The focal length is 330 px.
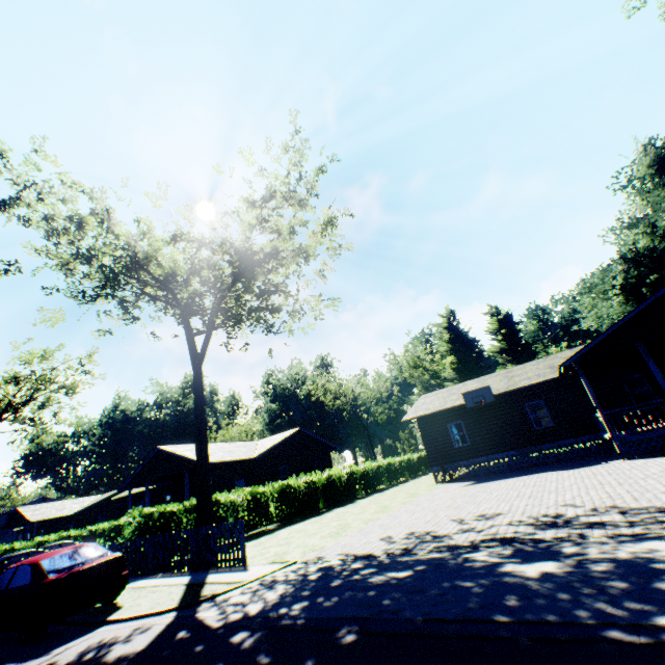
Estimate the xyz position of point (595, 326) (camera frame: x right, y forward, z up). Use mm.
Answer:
(59117, 74625, 1283)

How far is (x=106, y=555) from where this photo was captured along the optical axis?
8.87 metres

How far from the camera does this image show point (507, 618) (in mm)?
3896

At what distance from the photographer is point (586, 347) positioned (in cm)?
1527

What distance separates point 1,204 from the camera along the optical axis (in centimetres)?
1631

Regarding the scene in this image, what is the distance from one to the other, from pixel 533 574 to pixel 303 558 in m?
6.64

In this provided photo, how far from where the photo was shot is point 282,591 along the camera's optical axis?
672 centimetres

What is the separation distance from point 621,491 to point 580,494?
3.58ft

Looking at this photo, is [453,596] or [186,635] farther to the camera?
[186,635]

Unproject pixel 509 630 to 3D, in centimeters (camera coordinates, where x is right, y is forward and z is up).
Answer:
(196, 368, -329)

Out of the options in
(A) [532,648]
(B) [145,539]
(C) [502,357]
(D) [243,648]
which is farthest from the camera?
(C) [502,357]

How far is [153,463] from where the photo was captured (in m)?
26.5

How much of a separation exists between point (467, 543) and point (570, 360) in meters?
12.0

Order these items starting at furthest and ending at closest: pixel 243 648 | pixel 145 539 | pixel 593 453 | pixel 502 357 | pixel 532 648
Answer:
pixel 502 357
pixel 593 453
pixel 145 539
pixel 243 648
pixel 532 648

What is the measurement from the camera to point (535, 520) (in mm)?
8016

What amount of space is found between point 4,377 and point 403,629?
43.1 metres

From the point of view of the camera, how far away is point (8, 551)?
1362 inches

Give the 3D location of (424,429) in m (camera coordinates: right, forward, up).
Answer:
(6.59, 23.83, -6.96)

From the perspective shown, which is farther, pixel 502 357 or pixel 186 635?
pixel 502 357

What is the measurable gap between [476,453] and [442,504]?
9.60 m

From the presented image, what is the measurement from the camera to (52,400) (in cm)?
4072

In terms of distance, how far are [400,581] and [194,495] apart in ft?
98.6

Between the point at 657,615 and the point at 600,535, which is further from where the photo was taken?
the point at 600,535
